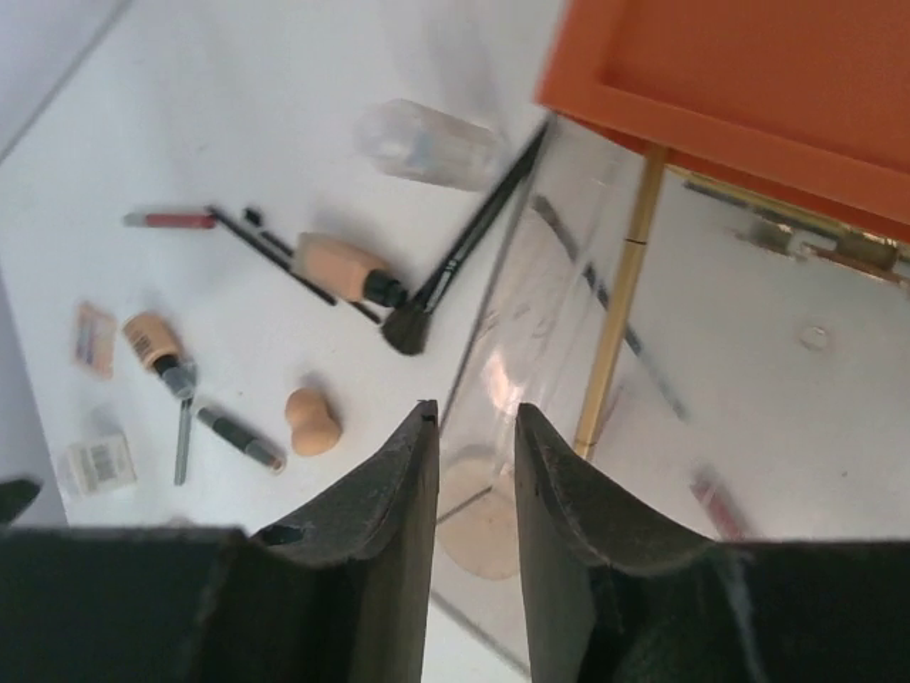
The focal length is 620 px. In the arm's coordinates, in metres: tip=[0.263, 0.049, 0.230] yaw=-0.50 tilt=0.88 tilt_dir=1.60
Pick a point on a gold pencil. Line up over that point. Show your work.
Gold pencil: at (614, 327)
Spot straight below the gripper: (588, 361)
Offset right in the picture ≈ 0.009 m
Offset up in the picture ≈ 0.012 m
Picture right, in the arm's axes = (cos(yaw), sin(yaw)) = (cos(-0.50), sin(-0.50)) = (0.878, -0.479)
Picture up, in the arm's axes = (-sin(yaw), cos(yaw)) = (0.479, 0.878)
Move = offset right · picture right + offset up · picture up = 0.009 · (0.878, -0.479) + 0.012 · (0.479, 0.878) = (0.014, 0.006) m
Target = tip + move = (0.263, 0.049) + (0.014, 0.006) = (0.277, 0.055) m
Length of the move = √(0.014² + 0.006²) = 0.015 m
Lined up already (within 0.02 m)? 0.015 < 0.02, so yes
